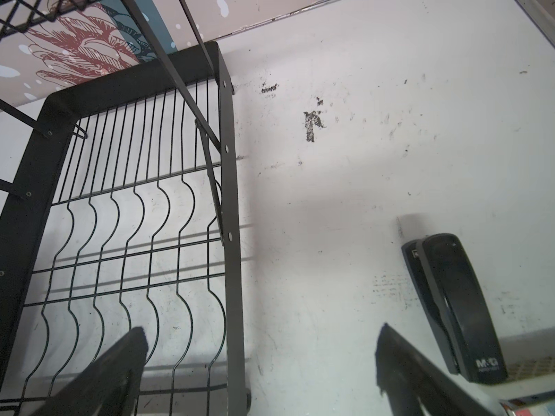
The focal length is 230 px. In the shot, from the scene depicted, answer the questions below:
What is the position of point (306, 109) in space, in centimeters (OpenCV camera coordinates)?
(3.8, -12.7, 32.4)

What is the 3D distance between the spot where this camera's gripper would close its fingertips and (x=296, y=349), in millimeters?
156

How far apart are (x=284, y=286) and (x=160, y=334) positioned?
143mm

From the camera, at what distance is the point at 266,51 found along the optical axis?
37.7cm

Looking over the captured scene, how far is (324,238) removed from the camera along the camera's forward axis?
26.0cm

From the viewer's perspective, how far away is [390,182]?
27.0 centimetres

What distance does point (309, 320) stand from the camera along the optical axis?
0.234 metres

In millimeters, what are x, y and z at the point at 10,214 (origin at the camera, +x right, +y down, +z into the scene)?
(-324, 8, 261)

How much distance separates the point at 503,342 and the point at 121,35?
0.668 meters

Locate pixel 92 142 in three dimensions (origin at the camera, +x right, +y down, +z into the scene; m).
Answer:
(-0.300, -0.099, 0.355)

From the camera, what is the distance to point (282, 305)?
243 millimetres

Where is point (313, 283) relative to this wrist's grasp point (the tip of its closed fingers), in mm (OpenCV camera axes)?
(44, 24, 151)

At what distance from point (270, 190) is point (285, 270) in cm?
9.2

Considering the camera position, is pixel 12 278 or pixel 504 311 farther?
pixel 12 278

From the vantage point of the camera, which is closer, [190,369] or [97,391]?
[97,391]

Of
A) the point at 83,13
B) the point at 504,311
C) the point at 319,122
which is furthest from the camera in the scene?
the point at 83,13

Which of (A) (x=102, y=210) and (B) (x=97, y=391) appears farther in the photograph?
(A) (x=102, y=210)

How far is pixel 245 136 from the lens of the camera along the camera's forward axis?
1.065 feet

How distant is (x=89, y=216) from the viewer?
1.041 feet

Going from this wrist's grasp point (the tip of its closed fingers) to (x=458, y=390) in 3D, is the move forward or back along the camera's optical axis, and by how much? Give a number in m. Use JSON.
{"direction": "back", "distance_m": 0.027}

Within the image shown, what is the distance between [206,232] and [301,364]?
6.44 inches

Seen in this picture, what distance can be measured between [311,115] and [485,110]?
0.636 ft

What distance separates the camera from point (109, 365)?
7.0 cm

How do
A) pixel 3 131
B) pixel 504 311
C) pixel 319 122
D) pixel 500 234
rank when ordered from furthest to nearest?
1. pixel 3 131
2. pixel 319 122
3. pixel 500 234
4. pixel 504 311

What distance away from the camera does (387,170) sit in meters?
0.275

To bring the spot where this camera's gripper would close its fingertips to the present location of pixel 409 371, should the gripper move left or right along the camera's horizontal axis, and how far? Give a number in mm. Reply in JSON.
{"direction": "right", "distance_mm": 49}

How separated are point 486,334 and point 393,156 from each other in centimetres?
17.3
